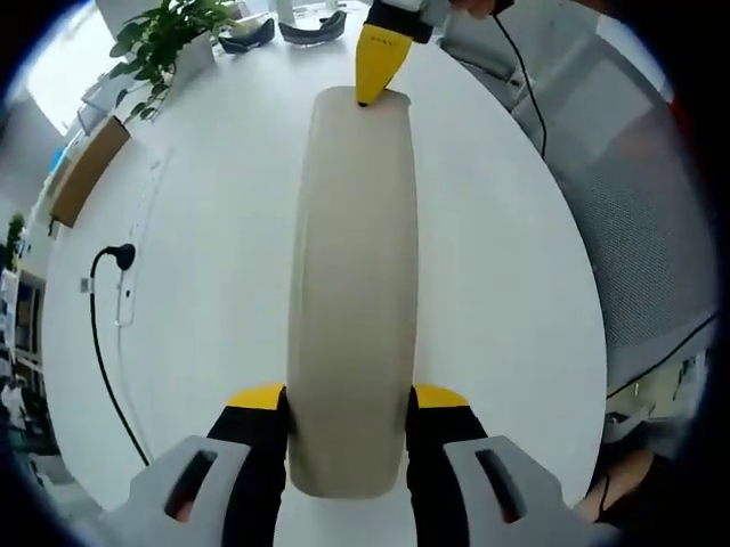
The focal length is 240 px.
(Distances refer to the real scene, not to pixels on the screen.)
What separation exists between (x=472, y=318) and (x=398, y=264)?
4.79 inches

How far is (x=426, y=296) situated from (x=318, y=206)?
12.4 cm

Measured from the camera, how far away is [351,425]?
89mm

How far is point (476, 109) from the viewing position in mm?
272

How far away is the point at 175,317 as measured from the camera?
0.191 meters

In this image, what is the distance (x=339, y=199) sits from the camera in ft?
0.333

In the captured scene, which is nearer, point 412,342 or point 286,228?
point 412,342

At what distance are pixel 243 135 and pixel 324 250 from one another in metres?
0.284

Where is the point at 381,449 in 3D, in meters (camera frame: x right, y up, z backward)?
(0.011, -0.078, -0.089)

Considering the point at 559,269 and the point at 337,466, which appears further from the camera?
the point at 559,269

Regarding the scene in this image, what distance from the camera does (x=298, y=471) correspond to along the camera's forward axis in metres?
0.087

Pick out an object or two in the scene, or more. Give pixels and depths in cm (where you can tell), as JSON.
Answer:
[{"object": "desk", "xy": [205, 296], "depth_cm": 19.6}, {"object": "cream lid", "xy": [353, 296], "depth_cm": 9.7}, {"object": "black cord", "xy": [95, 333]}, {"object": "plant", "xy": [160, 40]}]

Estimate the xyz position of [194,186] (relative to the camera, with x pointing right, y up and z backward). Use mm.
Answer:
(-205, 114, -239)

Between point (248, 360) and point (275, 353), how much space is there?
2.6 centimetres

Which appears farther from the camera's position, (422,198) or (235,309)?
(422,198)

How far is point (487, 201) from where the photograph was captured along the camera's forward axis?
8.61 inches

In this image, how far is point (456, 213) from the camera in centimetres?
21.4

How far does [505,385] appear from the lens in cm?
16.5
